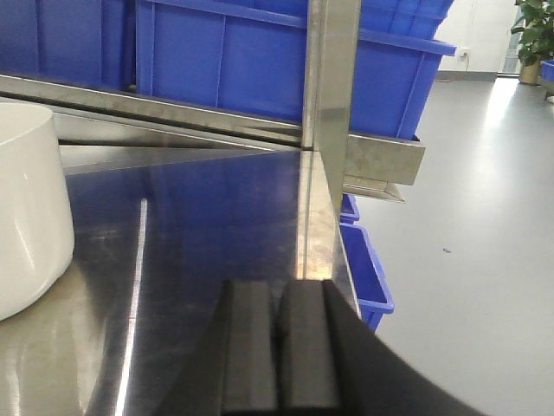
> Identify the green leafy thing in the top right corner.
It is a plant, only partly in view.
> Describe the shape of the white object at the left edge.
Rounded, with a curved side and a flat-looking top edge
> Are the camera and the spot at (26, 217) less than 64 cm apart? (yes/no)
Yes
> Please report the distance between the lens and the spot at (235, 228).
42 cm
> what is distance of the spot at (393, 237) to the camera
199 cm
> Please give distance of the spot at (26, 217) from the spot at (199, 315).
13 cm
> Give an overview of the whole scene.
A shiny, reflective surface fills the lower left, with part of a rounded white object on it and dark gripper fingers reaching in from the bottom. Behind it, blue plastic bins stand on a metal frame, and more blue plastic shows lower down beside the surface. A smooth grey floor stretches away on the right towards a white wall and a plant.
